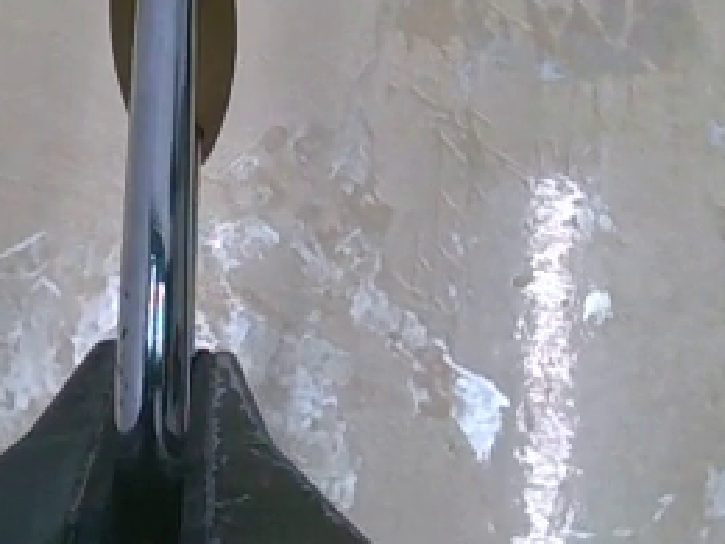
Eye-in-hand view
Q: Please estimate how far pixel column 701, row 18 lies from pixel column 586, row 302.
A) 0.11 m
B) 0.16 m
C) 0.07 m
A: A)
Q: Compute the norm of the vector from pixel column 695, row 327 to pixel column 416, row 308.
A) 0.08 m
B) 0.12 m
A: A)
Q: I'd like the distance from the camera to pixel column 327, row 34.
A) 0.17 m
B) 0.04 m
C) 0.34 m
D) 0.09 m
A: C)
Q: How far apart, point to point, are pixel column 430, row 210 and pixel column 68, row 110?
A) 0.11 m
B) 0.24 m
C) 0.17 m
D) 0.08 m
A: A)
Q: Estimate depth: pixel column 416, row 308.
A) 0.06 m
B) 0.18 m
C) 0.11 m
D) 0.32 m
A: D)
